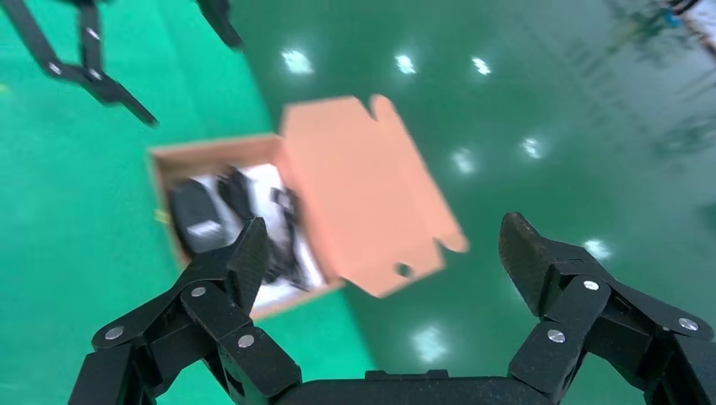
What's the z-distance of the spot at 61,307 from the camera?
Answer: 0.392 m
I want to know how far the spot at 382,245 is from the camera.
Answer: 0.545 m
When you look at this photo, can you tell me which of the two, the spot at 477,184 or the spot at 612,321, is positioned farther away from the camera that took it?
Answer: the spot at 477,184
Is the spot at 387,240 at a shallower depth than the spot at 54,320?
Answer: no
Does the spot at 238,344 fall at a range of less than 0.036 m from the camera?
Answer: no
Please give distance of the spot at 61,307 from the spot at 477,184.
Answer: 0.673 m
